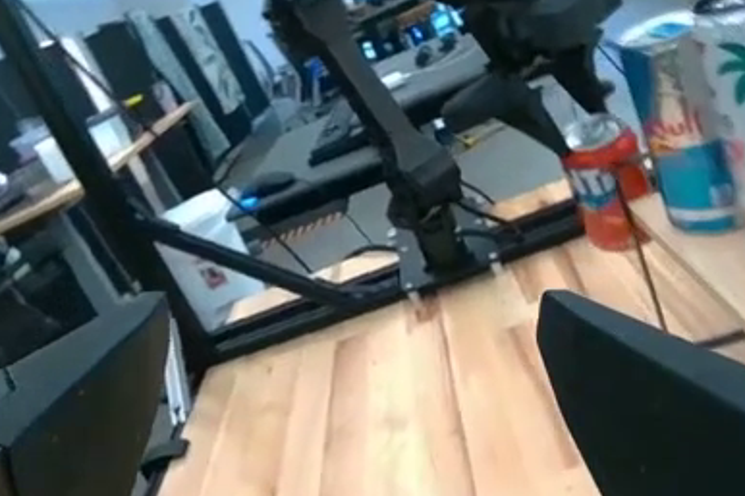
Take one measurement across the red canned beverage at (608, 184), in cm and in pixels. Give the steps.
Physical span ≈ 12.3 cm
Edges: (589, 114), (626, 248)
Apparent span = √((626 − 589)² + (248 − 114)²) = 139 px
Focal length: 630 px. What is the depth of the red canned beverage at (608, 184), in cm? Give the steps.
Distance from the camera = focal length × physical span / apparent span = 630 × 12.3 / 139 = 55.7 cm
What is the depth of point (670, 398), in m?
0.07
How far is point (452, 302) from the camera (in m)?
0.74
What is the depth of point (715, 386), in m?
0.07
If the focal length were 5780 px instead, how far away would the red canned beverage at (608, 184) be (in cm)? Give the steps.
Distance from the camera = focal length × physical span / apparent span = 5780 × 12.3 / 139 = 511.5 cm
